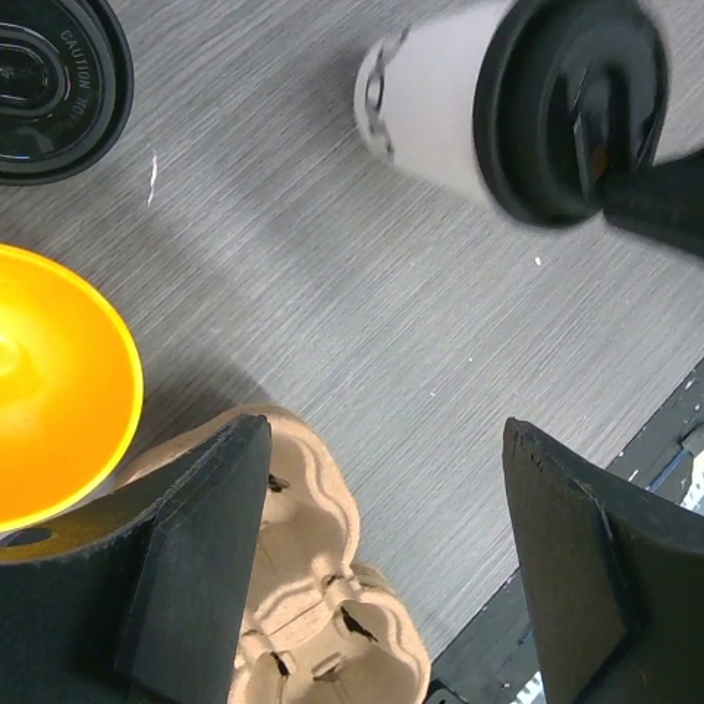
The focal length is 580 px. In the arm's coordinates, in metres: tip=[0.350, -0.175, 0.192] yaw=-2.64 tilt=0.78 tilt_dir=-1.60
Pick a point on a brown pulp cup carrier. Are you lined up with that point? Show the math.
Brown pulp cup carrier: pixel (299, 607)
Going straight down, the gripper lands at: (237, 322)
Gap right in the picture ≈ 0.009 m
Gap up in the picture ≈ -0.135 m
Picture right, in the arm's axes = (cos(yaw), sin(yaw)) = (cos(-2.64), sin(-2.64)) = (-0.877, -0.481)
Picture up, in the arm's axes = (-sin(yaw), cos(yaw)) = (0.481, -0.877)
Move = gap right * picture right + gap up * picture up = 0.009 * (-0.877, -0.481) + (-0.135) * (0.481, -0.877) = (-0.073, 0.114) m
New position = tip + move = (0.350, -0.175) + (-0.073, 0.114) = (0.277, -0.061) m
Length of the move = sqrt((-0.073)^2 + 0.114^2) = 0.135 m
Lined up (within 0.02 m)? 0.135 >= 0.02, so no
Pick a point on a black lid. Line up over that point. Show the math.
Black lid: pixel (569, 101)
Going straight down, the gripper lands at: (237, 322)
Gap right in the picture ≈ 0.080 m
Gap up in the picture ≈ 0.090 m
Picture right, in the arm's axes = (cos(yaw), sin(yaw)) = (cos(-2.64), sin(-2.64)) = (-0.877, -0.481)
Picture up, in the arm's axes = (-sin(yaw), cos(yaw)) = (0.481, -0.877)
Move = gap right * picture right + gap up * picture up = 0.080 * (-0.877, -0.481) + 0.090 * (0.481, -0.877) = (-0.027, -0.117) m
New position = tip + move = (0.350, -0.175) + (-0.027, -0.117) = (0.323, -0.292) m
Length of the move = sqrt((-0.027)^2 + (-0.117)^2) = 0.120 m
Lined up before the move (within 0.02 m)? 0.120 >= 0.02, so no
